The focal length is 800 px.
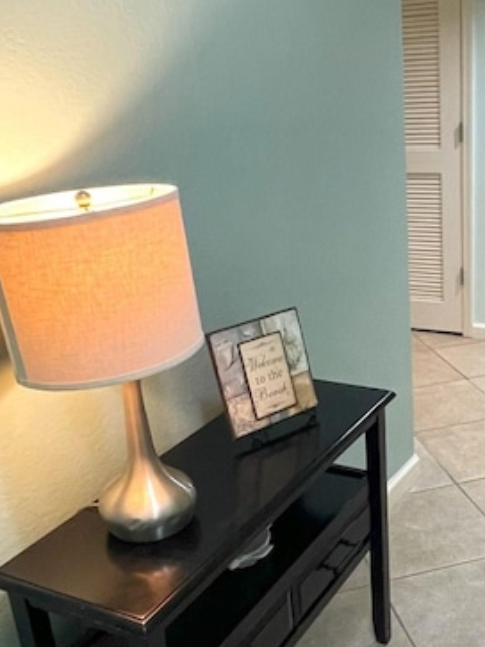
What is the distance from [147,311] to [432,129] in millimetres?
3033

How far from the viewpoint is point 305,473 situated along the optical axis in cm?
155

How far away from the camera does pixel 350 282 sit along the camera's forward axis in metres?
2.32

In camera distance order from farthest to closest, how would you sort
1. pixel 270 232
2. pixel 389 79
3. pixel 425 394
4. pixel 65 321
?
pixel 425 394, pixel 389 79, pixel 270 232, pixel 65 321

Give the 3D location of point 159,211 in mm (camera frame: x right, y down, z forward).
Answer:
(-114, -161, 1211)

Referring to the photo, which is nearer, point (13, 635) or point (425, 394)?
point (13, 635)

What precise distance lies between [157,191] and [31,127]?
0.72 ft

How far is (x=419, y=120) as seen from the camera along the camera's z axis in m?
3.91

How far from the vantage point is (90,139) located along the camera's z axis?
1.49 meters

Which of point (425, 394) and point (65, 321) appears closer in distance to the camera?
point (65, 321)

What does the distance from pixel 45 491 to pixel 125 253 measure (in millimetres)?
548

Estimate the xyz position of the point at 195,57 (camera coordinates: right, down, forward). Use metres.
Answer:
(-0.09, -0.54, 1.70)

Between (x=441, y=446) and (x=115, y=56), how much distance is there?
2064 mm

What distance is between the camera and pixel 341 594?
7.53 ft

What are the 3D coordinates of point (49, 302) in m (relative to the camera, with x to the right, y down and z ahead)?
(-0.26, -0.03, 1.14)

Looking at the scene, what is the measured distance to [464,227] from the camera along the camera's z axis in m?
3.93

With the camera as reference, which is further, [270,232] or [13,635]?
[270,232]

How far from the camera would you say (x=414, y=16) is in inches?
149

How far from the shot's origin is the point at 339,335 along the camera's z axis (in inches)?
90.8

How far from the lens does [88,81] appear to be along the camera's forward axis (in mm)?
1473

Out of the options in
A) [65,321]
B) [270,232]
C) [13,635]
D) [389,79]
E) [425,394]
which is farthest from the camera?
[425,394]

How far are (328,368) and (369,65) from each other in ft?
2.87

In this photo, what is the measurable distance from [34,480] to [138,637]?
395mm
